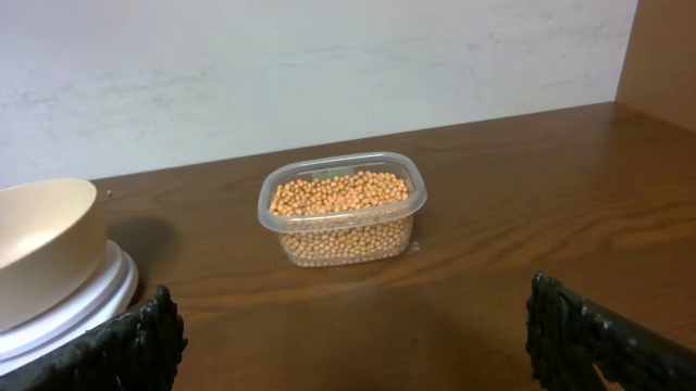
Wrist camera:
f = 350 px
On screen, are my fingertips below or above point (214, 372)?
Above.
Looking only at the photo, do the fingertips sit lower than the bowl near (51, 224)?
Yes.
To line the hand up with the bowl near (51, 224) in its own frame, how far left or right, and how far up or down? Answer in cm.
Left: 30.8 centimeters, down: 11.0 centimeters.
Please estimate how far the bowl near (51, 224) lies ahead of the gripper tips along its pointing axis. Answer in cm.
24.5 centimeters.
